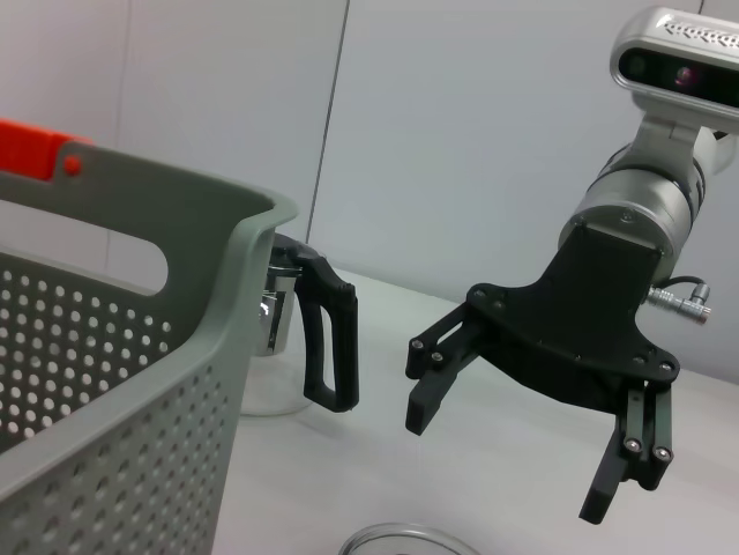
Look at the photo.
Of pixel x=383, y=435 and pixel x=467, y=26, the more remote from the camera is pixel x=467, y=26.
A string stretched from pixel x=490, y=189 to pixel x=467, y=26 would measure 19.0 centimeters.
Pixel x=415, y=215 is at a depth of 89.1 centimeters.
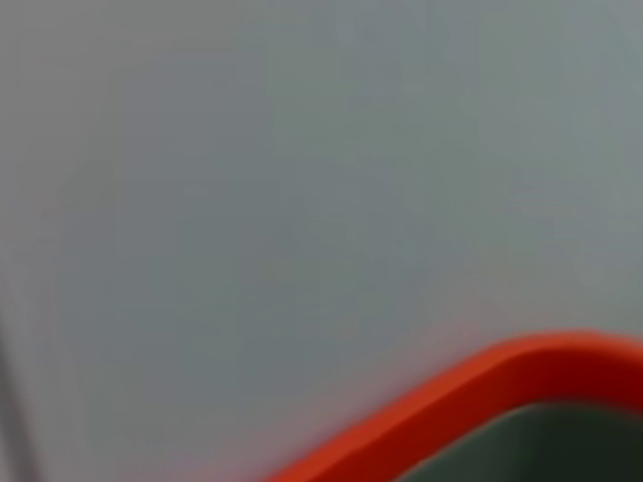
A string stretched from pixel x=539, y=104 to pixel x=471, y=57 would measure 4.3 centimeters.
Pixel x=152, y=229 is at a depth of 28.2 centimeters.
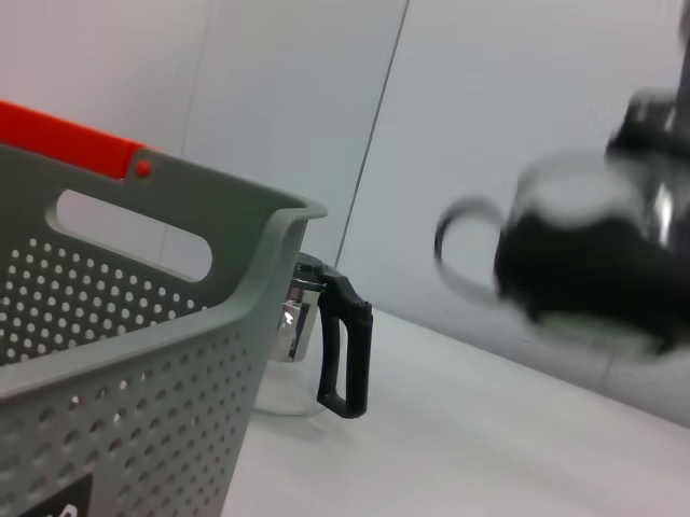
A string stretched from pixel x=354, y=409 to pixel x=262, y=270 would measure 27.8 centimeters.
Pixel x=237, y=444 is at a depth of 30.9 centimeters.
